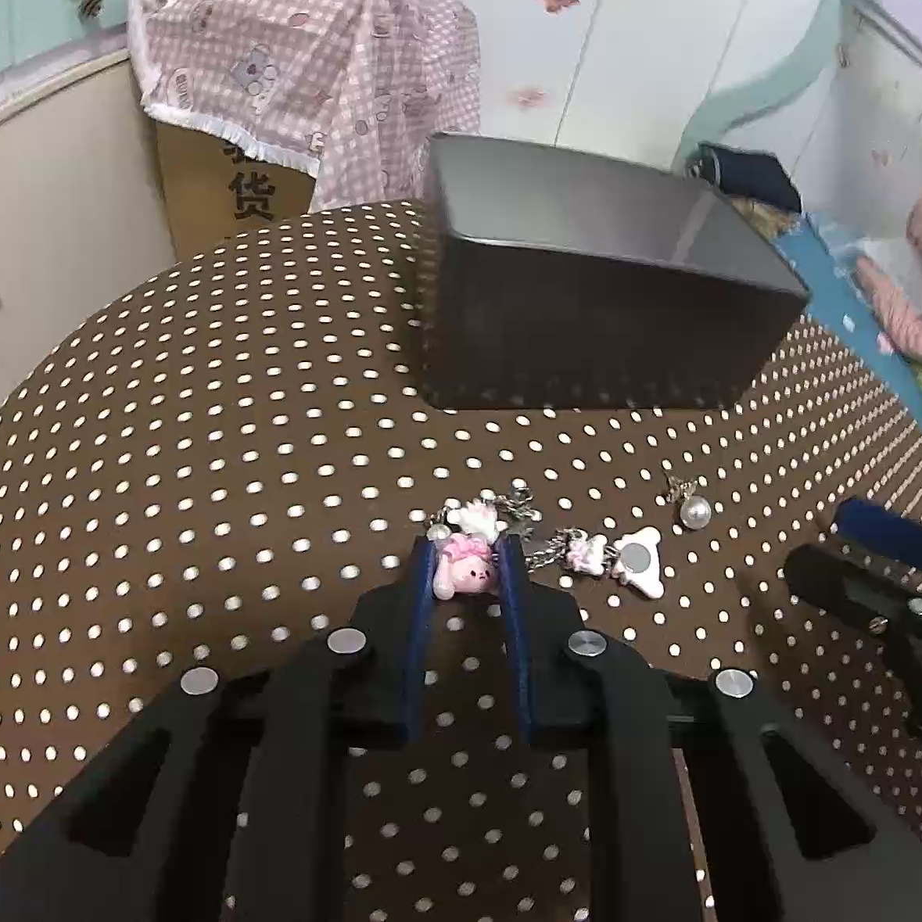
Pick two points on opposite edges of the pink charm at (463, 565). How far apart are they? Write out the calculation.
Physical size ≈ 1.7 cm
Edge pixels: (463, 534), (463, 592)
Apparent size = 592 − 534 = 58 px
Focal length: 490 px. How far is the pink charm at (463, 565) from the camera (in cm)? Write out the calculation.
Depth = focal length × physical size ÷ apparent size = 490 × 1.7 ÷ 58 = 14.4 cm
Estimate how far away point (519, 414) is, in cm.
17.7
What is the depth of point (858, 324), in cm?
93.8
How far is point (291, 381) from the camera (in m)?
0.17
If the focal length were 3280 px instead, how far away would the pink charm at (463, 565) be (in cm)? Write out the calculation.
Depth = focal length × physical size ÷ apparent size = 3280 × 1.7 ÷ 58 = 96.1 cm
